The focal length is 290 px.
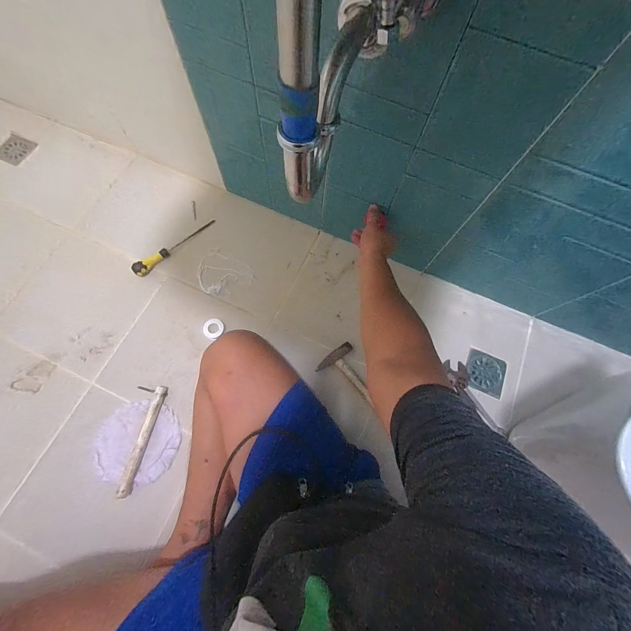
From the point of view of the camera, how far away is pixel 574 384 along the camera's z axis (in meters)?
0.72

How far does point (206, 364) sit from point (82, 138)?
96.7 cm

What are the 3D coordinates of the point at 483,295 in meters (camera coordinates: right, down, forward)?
(0.468, -0.054, 0.818)

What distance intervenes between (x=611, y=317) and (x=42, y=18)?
1.65m

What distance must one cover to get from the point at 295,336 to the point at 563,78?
24.59 inches

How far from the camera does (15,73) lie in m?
0.88

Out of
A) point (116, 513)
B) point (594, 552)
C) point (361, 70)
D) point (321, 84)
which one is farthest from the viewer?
point (116, 513)

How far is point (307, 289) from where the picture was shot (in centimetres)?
77.8

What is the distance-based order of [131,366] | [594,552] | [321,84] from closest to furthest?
[594,552] → [321,84] → [131,366]

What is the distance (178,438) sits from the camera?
0.65 metres

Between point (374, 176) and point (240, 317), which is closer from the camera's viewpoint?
point (374, 176)

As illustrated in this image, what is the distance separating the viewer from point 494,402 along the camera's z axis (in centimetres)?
70.0

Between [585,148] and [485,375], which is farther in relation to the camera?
[485,375]

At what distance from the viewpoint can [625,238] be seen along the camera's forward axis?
0.55 m

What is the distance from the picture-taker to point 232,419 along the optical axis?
1.687 feet

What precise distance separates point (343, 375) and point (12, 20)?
127.8 centimetres

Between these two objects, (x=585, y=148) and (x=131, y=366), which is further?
(x=131, y=366)

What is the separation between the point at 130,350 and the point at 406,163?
0.74m

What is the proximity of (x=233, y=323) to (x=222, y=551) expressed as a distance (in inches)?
17.82

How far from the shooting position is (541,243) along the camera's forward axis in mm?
659

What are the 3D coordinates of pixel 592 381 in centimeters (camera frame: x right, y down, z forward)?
(67.0, 16.0, 70.9)

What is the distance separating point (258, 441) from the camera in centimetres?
50.5

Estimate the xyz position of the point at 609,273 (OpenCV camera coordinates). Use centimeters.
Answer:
(60.7, -8.7, 60.4)
